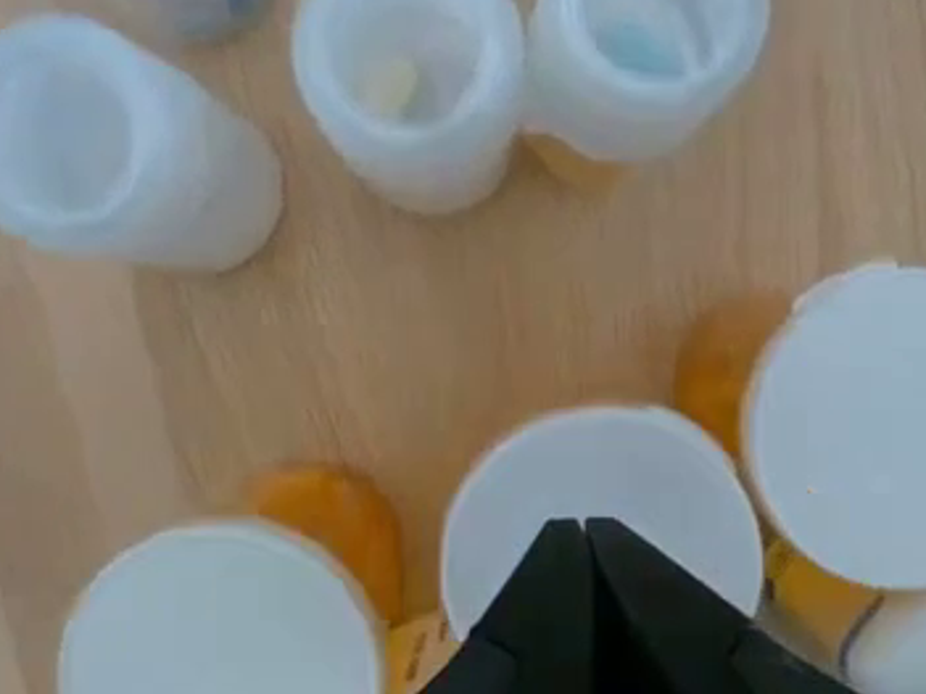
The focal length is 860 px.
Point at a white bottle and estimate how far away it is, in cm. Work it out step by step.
Pixel: (117, 170)
Opposite edges: (65, 252), (161, 61)
Size in the image = √((161 - 65)² + (252 - 61)²) = 214 px
Actual size ≈ 3.0 cm
Depth = focal length · actual size / size in the image = 860 · 3.0 / 214 = 12.1 cm
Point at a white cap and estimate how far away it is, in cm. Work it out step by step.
Pixel: (222, 645)
Opposite edges: (67, 633), (381, 633)
Size in the image = 381 - 67 = 314 px
Actual size ≈ 4.4 cm
Depth = focal length · actual size / size in the image = 860 · 4.4 / 314 = 12.1 cm
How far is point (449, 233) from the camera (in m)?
0.176
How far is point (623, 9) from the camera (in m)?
0.117
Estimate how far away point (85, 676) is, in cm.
12.2
